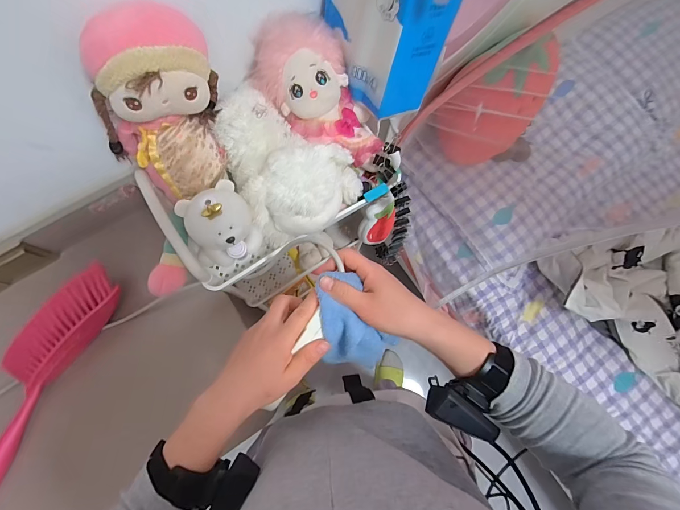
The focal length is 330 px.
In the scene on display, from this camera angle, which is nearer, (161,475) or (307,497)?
(307,497)

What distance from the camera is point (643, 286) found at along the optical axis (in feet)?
2.681

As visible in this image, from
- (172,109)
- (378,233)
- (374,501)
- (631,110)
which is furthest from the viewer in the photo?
(631,110)

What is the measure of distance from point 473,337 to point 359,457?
6.06 inches

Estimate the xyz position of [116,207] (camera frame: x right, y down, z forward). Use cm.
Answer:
(-39.4, -8.4, 57.9)

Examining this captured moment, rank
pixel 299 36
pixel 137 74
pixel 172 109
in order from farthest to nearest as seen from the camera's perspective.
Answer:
1. pixel 299 36
2. pixel 172 109
3. pixel 137 74

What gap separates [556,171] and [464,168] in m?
0.264

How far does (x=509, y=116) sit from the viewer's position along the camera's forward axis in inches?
29.93

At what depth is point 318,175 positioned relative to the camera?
16.97 inches

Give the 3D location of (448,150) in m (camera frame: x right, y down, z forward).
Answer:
(0.271, -0.261, 0.818)

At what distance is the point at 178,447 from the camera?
31.5 cm

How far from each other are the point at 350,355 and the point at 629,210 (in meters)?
0.994

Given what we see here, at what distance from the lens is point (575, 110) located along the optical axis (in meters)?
0.923

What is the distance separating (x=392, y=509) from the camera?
219 millimetres

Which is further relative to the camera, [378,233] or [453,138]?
[453,138]

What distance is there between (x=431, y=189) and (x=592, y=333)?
55.6cm

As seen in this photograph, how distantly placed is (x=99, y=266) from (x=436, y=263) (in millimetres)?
769

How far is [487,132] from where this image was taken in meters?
0.766

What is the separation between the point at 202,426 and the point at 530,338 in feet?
2.676

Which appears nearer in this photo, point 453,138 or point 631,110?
point 453,138

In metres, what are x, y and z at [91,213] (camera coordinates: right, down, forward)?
(-0.423, -0.071, 0.560)

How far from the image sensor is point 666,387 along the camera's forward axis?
802 mm

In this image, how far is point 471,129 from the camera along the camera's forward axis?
2.435ft
